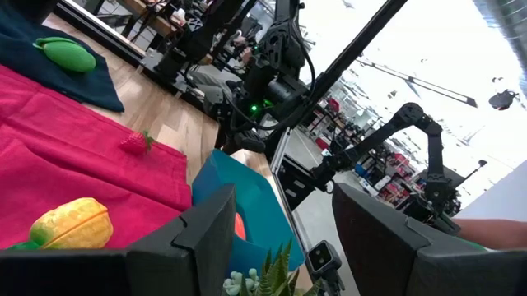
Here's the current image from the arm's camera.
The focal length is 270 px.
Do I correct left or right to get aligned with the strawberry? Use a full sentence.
To bring the tool in line with the strawberry, nudge it left.
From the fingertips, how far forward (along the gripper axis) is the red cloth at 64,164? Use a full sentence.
In the gripper's forward direction, the gap from the tips to the red cloth at 64,164 measures 16.4 centimeters.
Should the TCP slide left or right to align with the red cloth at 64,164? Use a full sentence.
Relative to the gripper, the red cloth at 64,164 is on the left.
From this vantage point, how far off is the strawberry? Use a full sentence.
The camera depth at the strawberry is 38.5 centimeters.
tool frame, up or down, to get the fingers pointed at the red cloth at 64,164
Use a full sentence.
For pointing at the red cloth at 64,164, the required vertical shift in the gripper's own frame is down.
